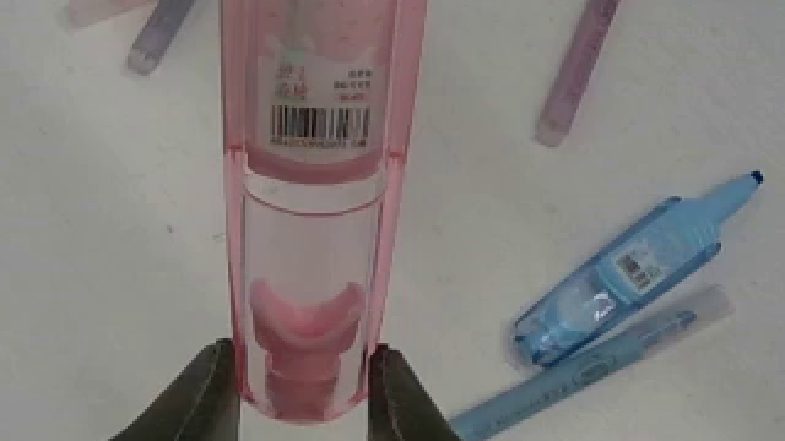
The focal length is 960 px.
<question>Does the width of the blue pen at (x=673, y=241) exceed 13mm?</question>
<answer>Yes</answer>
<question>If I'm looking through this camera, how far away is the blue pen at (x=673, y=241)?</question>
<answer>Around 340mm</answer>
